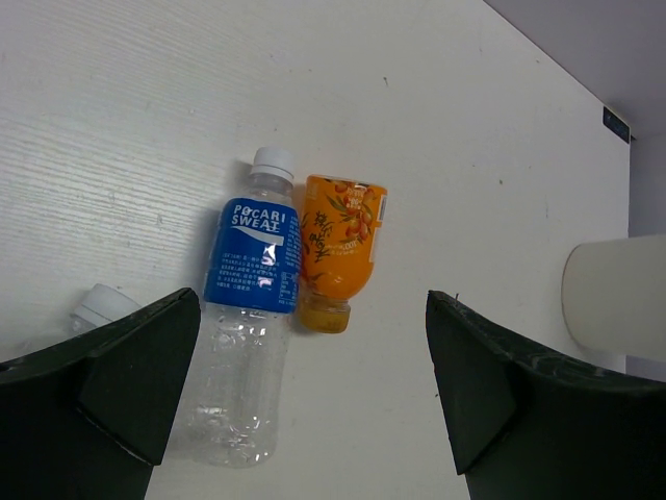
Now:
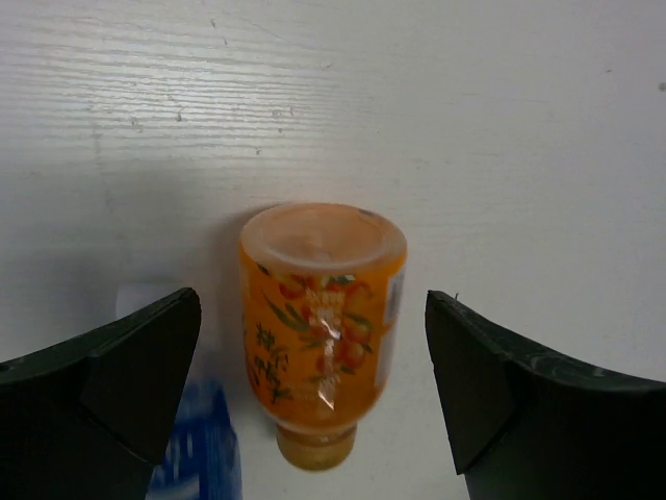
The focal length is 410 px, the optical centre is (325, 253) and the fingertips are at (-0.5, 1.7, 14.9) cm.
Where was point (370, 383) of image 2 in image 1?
[367, 258]
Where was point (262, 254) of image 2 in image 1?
[325, 176]
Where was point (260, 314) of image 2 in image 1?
[319, 206]
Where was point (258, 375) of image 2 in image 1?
[310, 246]
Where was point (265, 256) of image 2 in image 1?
[329, 175]
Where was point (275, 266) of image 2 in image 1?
[334, 178]
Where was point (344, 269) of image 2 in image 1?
[364, 183]
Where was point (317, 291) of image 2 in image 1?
[353, 188]
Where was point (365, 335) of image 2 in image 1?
[369, 221]
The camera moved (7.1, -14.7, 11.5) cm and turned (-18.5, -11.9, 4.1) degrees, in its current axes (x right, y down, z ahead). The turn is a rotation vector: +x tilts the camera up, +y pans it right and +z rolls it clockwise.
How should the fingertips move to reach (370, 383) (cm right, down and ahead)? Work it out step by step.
Match in image 1: (367, 258)
Lens distortion: small
With the camera's turn undone = (367, 258) rotated by (18.5, 11.9, -4.1) degrees = (457, 111)
Disparity in y = 111 - 383 = -272 px
Pixels from centre = 111 - 253 = -142 px
Depth = (focal length · move down - pixels from centre · move ahead) / disparity = (410 · (-14.7) - (-142) · 11.5) / (-272) = (-6027 - (-1633)) / (-272) = -4394 / (-272) = 16.2 cm
Right of the camera = (x - centre x) · depth / focal length = (370 - 325) · 16.2 / 410 = 1.8 cm
Down from the camera = (y - centre y) · depth / focal length = (383 - 253) · 16.2 / 410 = 5.1 cm
Offset = (right, down, depth) - fingertips = (1.8, 5.1, 16.2) - (-0.5, 1.7, 14.9) = (2.3, 3.4, 1.3) cm
Is that point where the fingertips would close? no
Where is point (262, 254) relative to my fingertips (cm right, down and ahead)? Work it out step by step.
Match in image 1: (325, 176)
Lens distortion: small
With the camera's turn undone = (325, 176) rotated by (18.5, 11.9, -4.1) degrees = (406, 17)
Disparity in y = 17 - 254 = -237 px
Pixels from centre = 17 - 253 = -236 px
Depth = (focal length · move down - pixels from centre · move ahead) / disparity = (410 · (-14.7) - (-236) · 11.5) / (-237) = (-6027 - (-2714)) / (-237) = -3313 / (-237) = 14.0 cm
Right of the camera = (x - centre x) · depth / focal length = (262 - 325) · 14.0 / 410 = -2.2 cm
Down from the camera = (y - centre y) · depth / focal length = (254 - 253) · 14.0 / 410 = 0.0 cm
Offset = (right, down, depth) - fingertips = (-2.2, 0.0, 14.0) - (-0.5, 1.7, 14.9) = (-1.7, -1.7, -0.9) cm
Is that point where the fingertips would close? maybe
